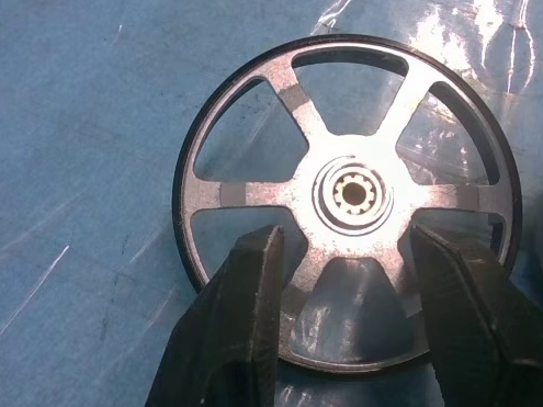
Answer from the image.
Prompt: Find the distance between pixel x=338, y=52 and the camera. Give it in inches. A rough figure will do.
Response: 5

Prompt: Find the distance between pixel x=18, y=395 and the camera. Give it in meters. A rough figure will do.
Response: 0.11

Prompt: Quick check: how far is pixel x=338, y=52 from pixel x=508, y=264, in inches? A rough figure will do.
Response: 3

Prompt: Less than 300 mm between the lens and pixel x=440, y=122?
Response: yep

